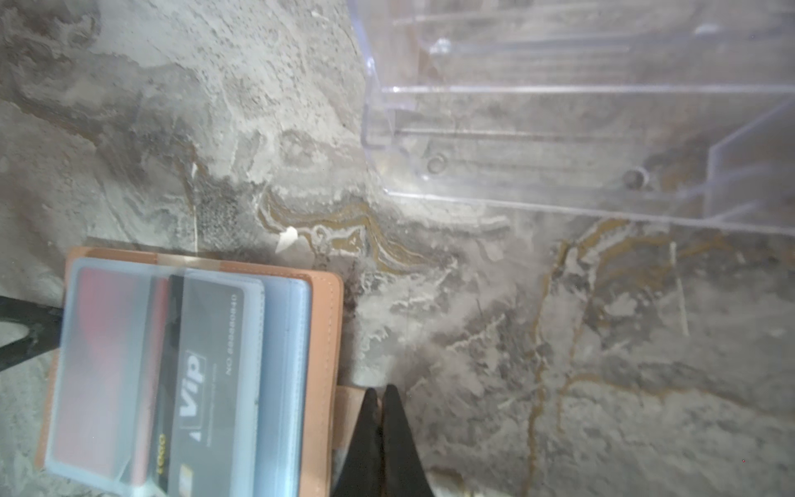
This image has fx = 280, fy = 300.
[request] For the fingertips, which is closer: the tan card holder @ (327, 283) or the black VIP credit card? Use a full sentence.
[reply] Comparing distances from the fingertips to the tan card holder and to the black VIP credit card, the shorter one belongs to the tan card holder.
